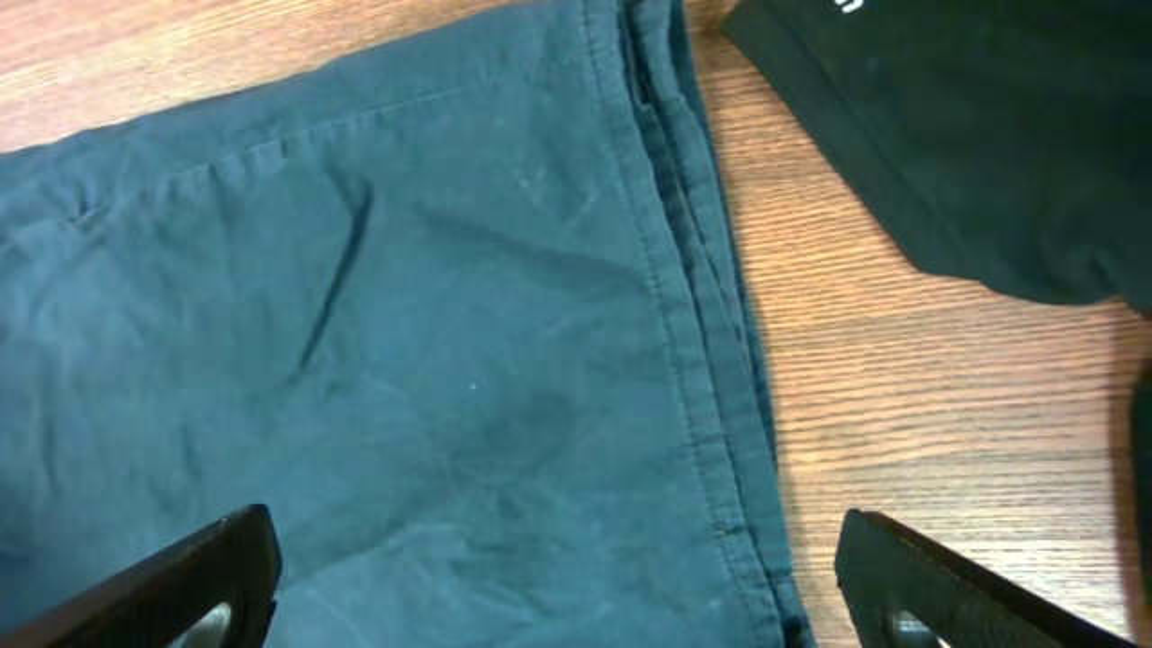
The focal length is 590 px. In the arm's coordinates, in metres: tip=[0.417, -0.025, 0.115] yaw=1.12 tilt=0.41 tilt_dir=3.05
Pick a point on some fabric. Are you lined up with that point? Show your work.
Fabric: pixel (378, 317)
Where the gripper would land: (622, 401)
Error right in the image ≈ -0.098 m
Error up in the image ≈ 0.029 m
Image right, in the arm's axes = (cos(yaw), sin(yaw)) = (cos(1.12), sin(1.12)) = (0.436, 0.900)
Image up, in the arm's axes = (-sin(yaw), cos(yaw)) = (-0.900, 0.436)
Move = error right × image right + error up × image up = -0.098 × (0.436, 0.900) + 0.029 × (-0.900, 0.436) = (-0.069, -0.076) m
Goal = tip + move = (0.417, -0.025) + (-0.069, -0.076) = (0.348, -0.101) m
Distance to move = √((-0.069)² + (-0.076)²) = 0.103 m
Lined up (within 0.02 m)? 0.103 ≥ 0.02, so no
